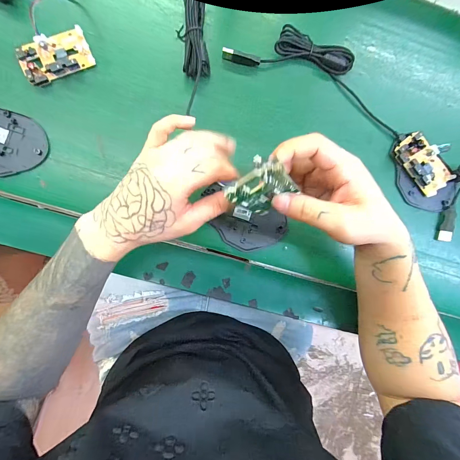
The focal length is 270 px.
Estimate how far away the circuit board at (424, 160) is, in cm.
35.1
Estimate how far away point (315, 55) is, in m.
0.333
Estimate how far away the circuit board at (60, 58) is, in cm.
31.4
